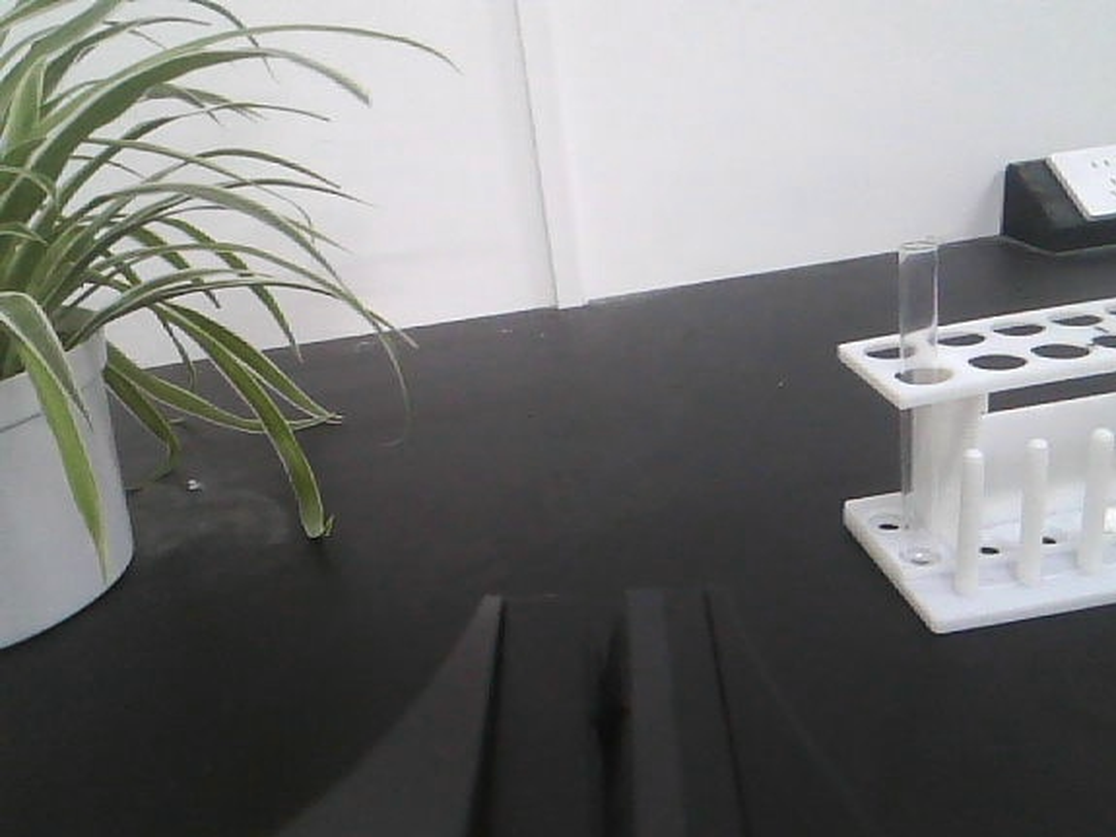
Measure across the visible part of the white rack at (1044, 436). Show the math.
Actual size ~ 14.0 cm
Edge pixels: (1024, 314), (1073, 609)
Size in pixels = sqrt((1073 - 1024)**2 + (609 - 314)**2) = 299 px
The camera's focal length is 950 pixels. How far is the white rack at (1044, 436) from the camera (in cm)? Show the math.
Depth = focal length * actual size / size in pixels = 950 * 14.0 / 299 = 44.5 cm
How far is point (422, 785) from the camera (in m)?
0.078
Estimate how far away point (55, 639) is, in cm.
46.5
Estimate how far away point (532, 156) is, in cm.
84.9
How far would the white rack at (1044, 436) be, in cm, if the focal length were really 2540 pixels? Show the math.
Depth = focal length * actual size / size in pixels = 2540 * 14.0 / 299 = 118.9 cm
